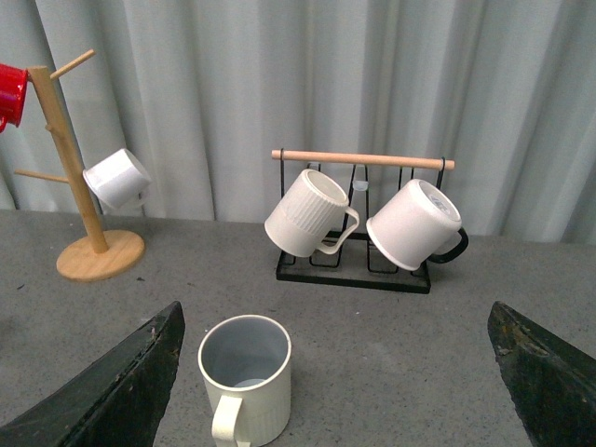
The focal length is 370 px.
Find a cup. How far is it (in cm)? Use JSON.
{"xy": [244, 377], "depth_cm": 40.0}
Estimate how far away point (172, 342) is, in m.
0.09
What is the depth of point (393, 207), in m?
0.48
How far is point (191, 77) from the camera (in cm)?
57.6
